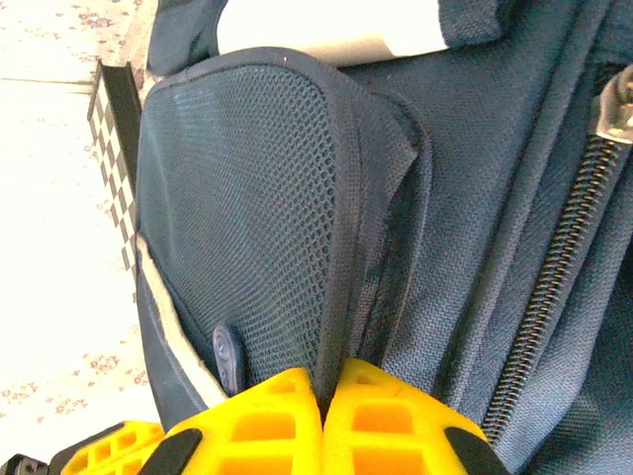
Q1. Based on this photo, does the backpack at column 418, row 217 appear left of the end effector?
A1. no

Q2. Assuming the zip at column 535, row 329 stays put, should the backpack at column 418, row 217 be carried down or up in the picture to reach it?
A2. down

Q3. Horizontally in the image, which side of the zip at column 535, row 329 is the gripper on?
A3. left

